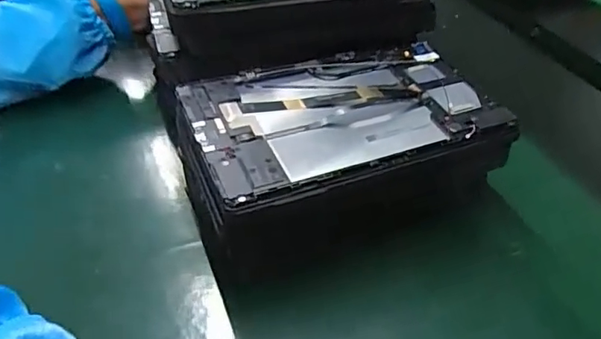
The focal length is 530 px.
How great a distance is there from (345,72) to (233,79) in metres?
0.097

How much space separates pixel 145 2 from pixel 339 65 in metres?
0.270

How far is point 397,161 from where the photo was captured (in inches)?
15.10

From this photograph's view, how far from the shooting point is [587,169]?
0.724 meters

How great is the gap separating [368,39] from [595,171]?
1.475ft

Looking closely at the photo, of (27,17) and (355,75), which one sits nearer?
(355,75)

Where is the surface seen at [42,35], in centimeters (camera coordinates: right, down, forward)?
(-26.4, -14.1, 60.4)

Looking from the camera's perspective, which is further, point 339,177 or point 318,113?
point 318,113

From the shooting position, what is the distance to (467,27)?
588mm

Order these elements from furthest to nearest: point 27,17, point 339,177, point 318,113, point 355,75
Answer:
point 27,17 → point 355,75 → point 318,113 → point 339,177

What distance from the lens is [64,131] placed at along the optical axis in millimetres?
648

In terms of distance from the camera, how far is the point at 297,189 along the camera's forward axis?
0.354 meters

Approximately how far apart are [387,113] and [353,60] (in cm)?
8.0

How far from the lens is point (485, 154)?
0.415 m

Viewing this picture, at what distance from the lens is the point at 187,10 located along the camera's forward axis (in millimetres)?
473

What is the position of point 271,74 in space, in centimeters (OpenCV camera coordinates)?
(-2.3, -8.3, 46.9)

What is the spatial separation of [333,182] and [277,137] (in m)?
0.065

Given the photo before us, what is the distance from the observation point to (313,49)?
48.1cm

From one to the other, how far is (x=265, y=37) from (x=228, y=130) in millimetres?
117

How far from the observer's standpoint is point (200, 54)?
0.480 meters

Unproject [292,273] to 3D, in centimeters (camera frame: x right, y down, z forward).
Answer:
(-0.4, 8.3, 43.9)

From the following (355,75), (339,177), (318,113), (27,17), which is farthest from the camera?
(27,17)

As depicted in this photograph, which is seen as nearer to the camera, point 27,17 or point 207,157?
point 207,157
